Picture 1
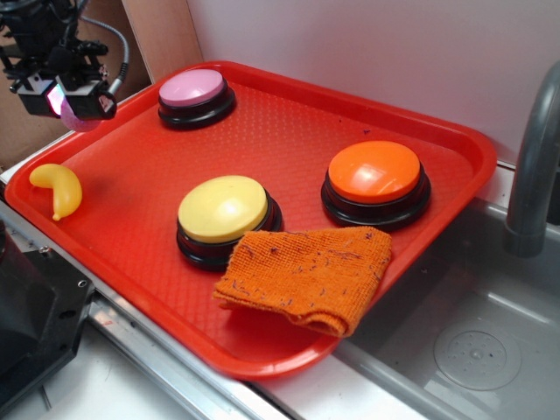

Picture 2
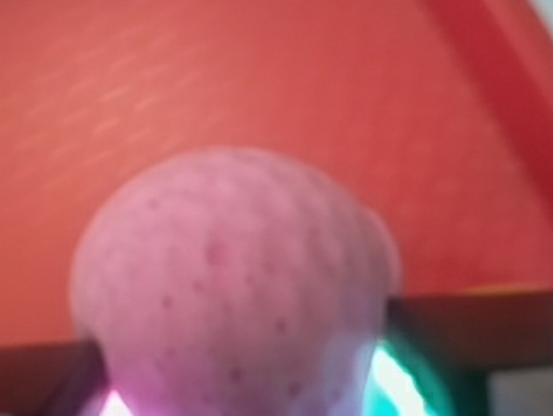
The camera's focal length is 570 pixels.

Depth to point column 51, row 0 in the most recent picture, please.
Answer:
around 13.8 centimeters
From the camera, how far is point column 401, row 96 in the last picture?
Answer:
around 14.6 centimeters
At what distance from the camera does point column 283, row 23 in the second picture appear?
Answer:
around 14.3 centimeters
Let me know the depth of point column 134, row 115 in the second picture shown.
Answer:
around 13.9 centimeters
